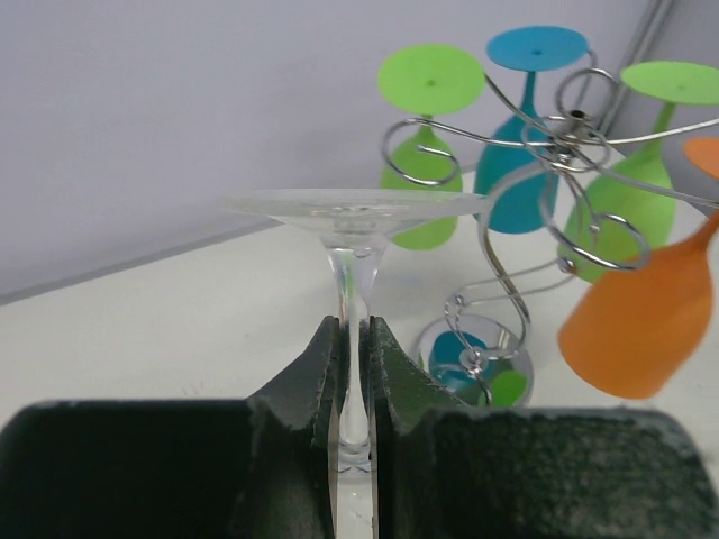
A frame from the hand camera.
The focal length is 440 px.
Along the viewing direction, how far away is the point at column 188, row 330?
About 22.4 inches.
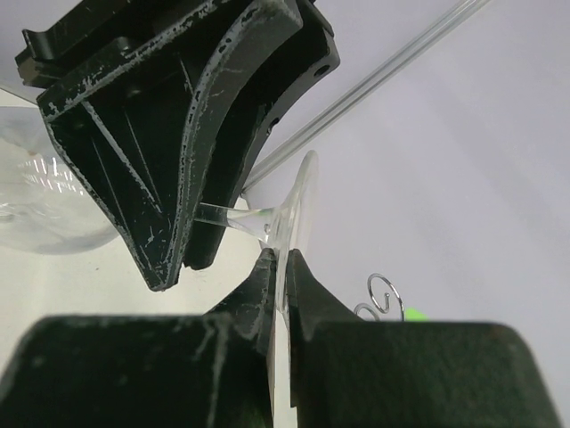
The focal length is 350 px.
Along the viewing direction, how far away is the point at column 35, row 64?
About 4.5 inches.
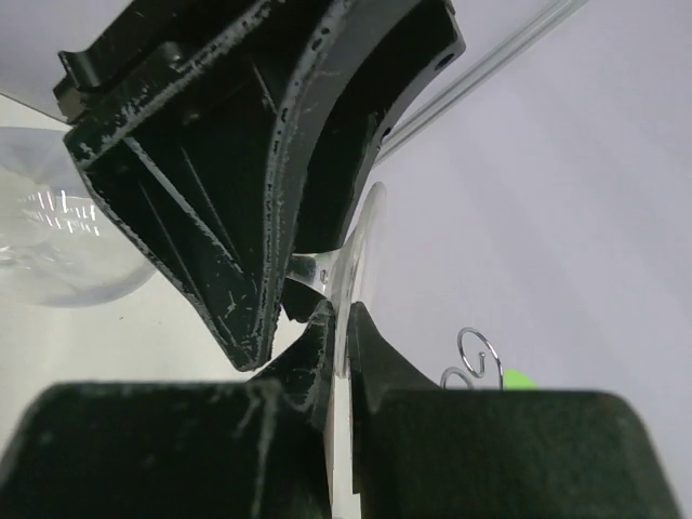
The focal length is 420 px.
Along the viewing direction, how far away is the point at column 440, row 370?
About 28.4 inches.
